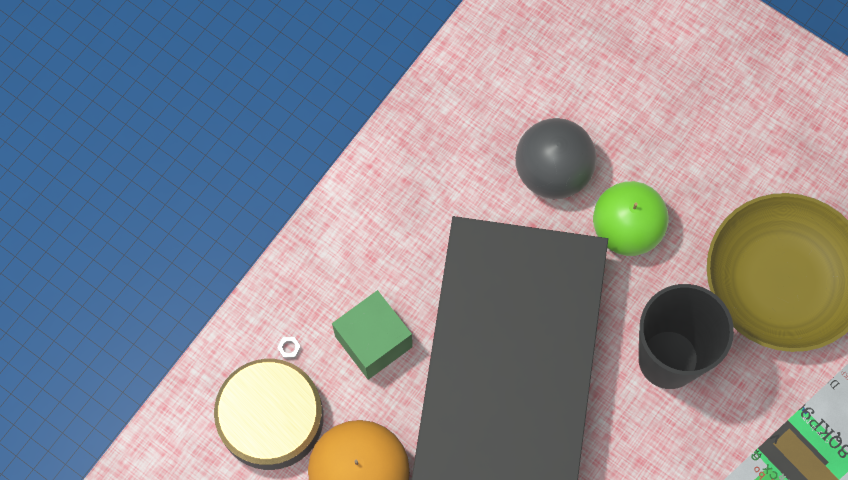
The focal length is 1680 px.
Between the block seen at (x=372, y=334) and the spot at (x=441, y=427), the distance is 0.09 m.
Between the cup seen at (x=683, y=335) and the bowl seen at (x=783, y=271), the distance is 0.10 m.
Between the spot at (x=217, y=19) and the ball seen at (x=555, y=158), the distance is 1.03 m.
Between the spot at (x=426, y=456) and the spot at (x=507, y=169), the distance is 0.27 m.
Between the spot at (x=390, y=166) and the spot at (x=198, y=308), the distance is 0.80 m.
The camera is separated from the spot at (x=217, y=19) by 2.27 m.
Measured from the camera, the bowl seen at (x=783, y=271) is 1.38 m away.
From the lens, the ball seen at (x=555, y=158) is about 1.35 m away.
